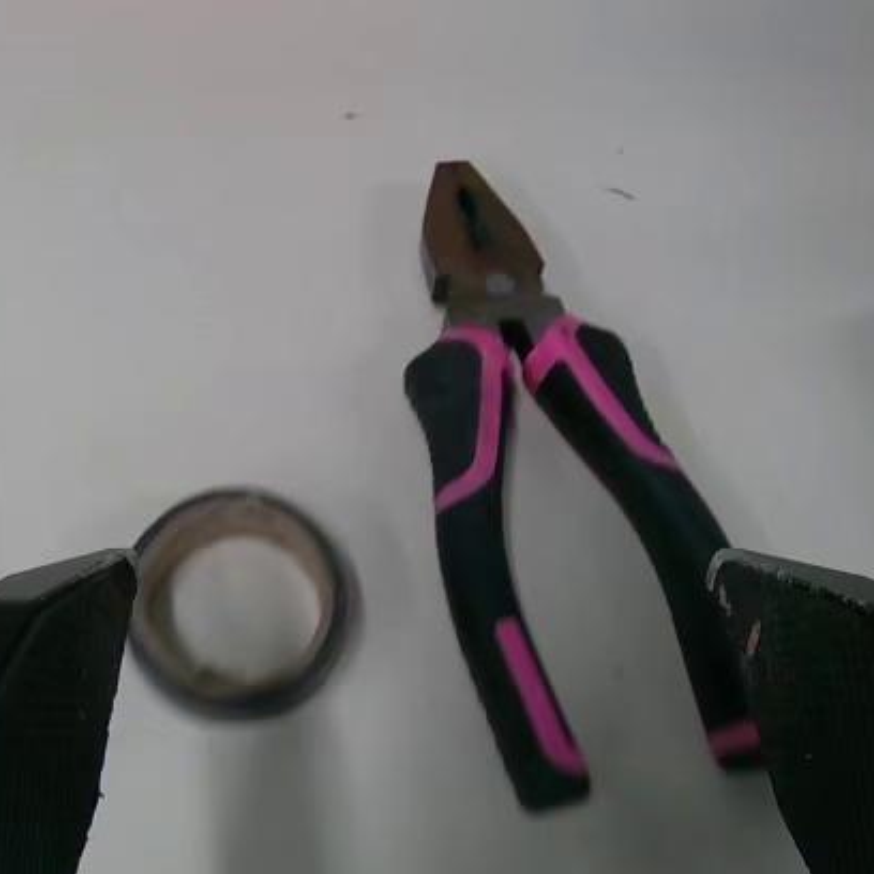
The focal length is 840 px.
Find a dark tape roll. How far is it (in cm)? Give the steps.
Location: (217, 515)
Opposite edges: (240, 489), (240, 718)
Size in pixels = 718 - 489 = 229 px
Actual size ~ 4.5 cm
Distance from the camera = focal length * actual size / size in pixels = 840 * 4.5 / 229 = 16.5 cm
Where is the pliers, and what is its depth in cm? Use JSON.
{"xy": [480, 258], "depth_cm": 19.7}
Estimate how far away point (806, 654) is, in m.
0.082
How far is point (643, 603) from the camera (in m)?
0.168
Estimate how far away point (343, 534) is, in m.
0.175
